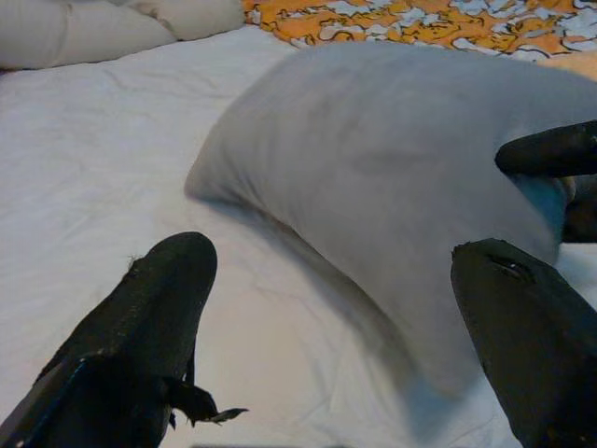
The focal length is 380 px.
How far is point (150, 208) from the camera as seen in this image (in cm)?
43.8

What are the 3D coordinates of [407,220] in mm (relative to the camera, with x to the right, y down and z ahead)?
(66, -5, 243)

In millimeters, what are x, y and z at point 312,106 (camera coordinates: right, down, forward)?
(9, -100, 315)

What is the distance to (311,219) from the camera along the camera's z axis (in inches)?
12.13

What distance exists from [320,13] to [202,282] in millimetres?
1133

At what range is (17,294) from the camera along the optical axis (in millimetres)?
342

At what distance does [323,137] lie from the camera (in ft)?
0.977

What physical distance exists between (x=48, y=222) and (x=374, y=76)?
0.375 metres

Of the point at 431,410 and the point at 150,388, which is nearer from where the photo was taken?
the point at 150,388

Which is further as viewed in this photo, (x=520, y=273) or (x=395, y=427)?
(x=395, y=427)

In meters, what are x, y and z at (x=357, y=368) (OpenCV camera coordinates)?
(0.042, 0.105, 0.289)

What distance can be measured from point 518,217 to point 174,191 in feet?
1.214

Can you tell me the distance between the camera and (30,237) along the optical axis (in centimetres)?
40.0

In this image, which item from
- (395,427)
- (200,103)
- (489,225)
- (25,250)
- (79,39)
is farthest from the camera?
(79,39)

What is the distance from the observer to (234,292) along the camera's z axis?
1.124ft

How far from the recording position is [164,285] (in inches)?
2.91

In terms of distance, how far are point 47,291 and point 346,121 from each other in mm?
303

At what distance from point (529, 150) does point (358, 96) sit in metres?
0.127

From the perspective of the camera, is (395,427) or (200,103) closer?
(395,427)

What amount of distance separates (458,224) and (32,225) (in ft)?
1.416

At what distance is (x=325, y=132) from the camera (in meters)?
0.298

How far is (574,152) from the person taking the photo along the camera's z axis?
0.196m

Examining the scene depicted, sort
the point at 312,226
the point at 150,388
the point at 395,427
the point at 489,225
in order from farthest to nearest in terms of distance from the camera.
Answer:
the point at 312,226, the point at 395,427, the point at 489,225, the point at 150,388
